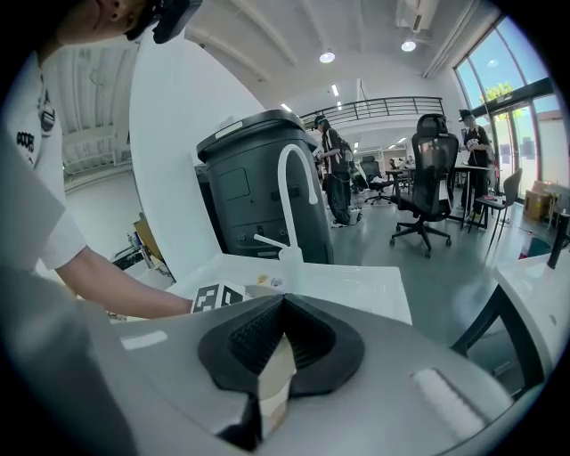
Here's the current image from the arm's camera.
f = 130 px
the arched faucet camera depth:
25 centimetres.
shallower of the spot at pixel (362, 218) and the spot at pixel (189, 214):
The spot at pixel (189, 214).
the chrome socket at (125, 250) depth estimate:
No chrome socket in this image.
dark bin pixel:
(257, 191)
